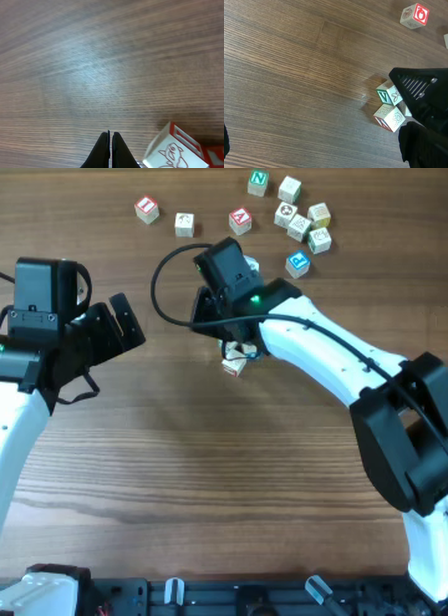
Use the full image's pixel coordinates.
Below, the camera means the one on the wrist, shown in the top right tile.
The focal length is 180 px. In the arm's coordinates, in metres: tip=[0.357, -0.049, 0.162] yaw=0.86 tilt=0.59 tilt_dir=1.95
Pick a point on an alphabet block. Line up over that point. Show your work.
Alphabet block: pixel (389, 106)
Going straight down, the gripper lands at: (279, 97)
Error right in the picture: about 0.172 m
Error up in the picture: about -0.017 m
Picture right, in the arm's axes = (cos(yaw), sin(yaw)) = (cos(0.86), sin(0.86)) = (0.652, 0.758)
Picture up, in the arm's axes = (-sin(yaw), cos(yaw)) = (-0.758, 0.652)
Move = error right * picture right + error up * picture up = 0.172 * (0.652, 0.758) + (-0.017) * (-0.758, 0.652) = (0.125, 0.119) m
New position = tip + move = (0.357, -0.049) + (0.125, 0.119) = (0.482, 0.070) m
Length of the move = sqrt(0.125^2 + 0.119^2) = 0.173 m
Lined up before moving (within 0.02 m)? 0.173 >= 0.02, so no
